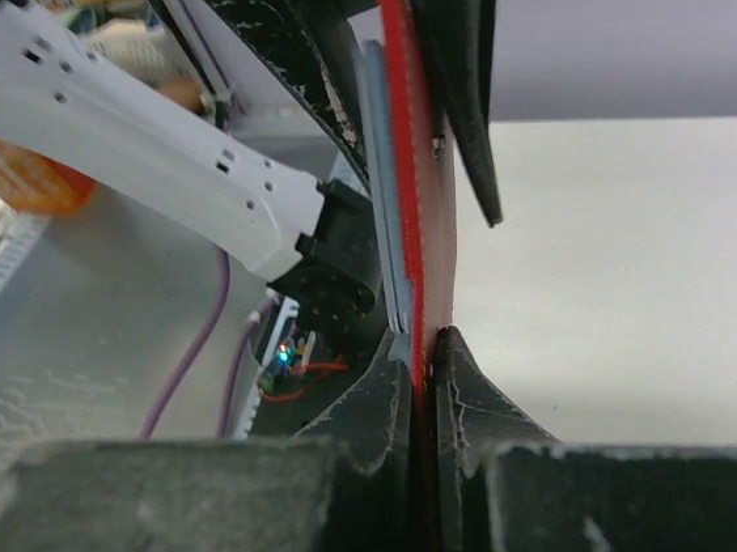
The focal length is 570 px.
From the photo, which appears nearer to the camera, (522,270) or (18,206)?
(522,270)

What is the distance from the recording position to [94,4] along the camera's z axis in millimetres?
833

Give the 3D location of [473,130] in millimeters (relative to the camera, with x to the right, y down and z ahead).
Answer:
(27, -37, 140)

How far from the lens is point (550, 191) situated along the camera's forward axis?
53.3 cm

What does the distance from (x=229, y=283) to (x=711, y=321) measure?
1.420 ft

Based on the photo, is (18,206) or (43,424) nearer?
(43,424)

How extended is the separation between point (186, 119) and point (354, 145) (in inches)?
8.93

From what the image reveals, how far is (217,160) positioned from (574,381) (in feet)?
0.975

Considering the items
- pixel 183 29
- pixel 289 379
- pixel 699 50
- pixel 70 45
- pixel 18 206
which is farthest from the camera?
pixel 18 206

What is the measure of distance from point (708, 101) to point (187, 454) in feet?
2.186

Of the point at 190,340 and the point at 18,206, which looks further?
the point at 18,206

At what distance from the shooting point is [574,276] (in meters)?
0.472

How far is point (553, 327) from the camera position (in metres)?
0.451

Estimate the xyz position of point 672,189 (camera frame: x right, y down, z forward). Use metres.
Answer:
(0.282, -0.081, 0.495)

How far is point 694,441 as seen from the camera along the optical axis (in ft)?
1.216

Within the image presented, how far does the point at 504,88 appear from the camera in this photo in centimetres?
61.8

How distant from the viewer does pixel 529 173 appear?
55.3 centimetres

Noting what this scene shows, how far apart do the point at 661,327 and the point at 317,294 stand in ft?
0.883

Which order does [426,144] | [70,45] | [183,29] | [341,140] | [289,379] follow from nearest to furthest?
[426,144] < [341,140] < [70,45] < [289,379] < [183,29]

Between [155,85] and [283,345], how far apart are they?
41.0 cm

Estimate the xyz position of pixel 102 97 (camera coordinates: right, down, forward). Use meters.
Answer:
(-0.140, -0.095, 0.317)

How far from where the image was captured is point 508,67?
59.7 cm

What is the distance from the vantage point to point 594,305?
451mm
